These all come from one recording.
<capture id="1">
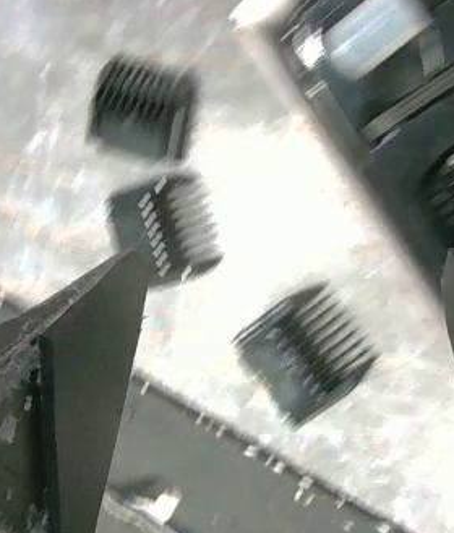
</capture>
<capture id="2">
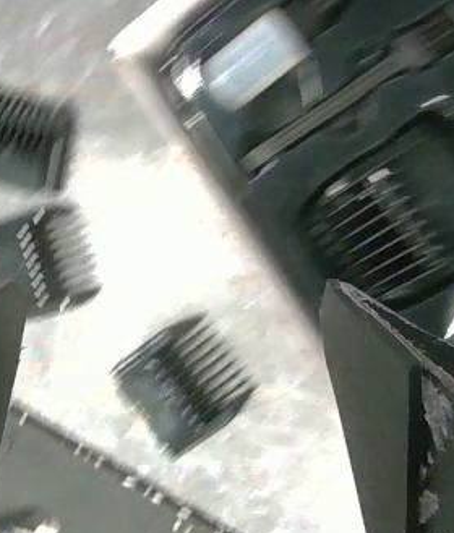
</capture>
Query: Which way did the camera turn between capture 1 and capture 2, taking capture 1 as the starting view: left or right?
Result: right
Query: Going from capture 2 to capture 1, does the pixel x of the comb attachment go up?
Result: yes
